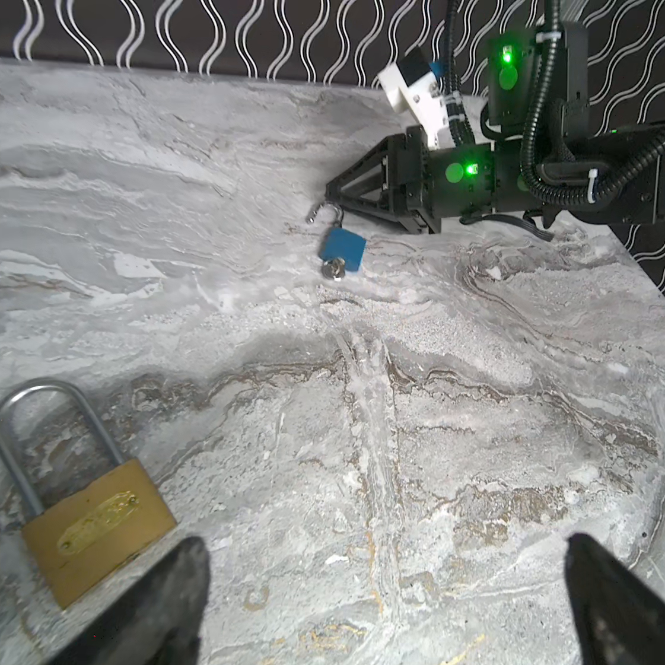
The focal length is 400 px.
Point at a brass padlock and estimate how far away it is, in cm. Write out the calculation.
Location: (97, 527)
Edge pixels: (8, 395), (120, 565)
Size in the image = √((120 - 8)² + (565 - 395)²) = 204 px
Actual size ≈ 11.2 cm
Depth = focal length × actual size / size in the image = 400 × 11.2 / 204 = 22.0 cm
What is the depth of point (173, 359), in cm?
28.1
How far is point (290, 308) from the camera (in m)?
0.337
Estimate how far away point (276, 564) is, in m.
0.245
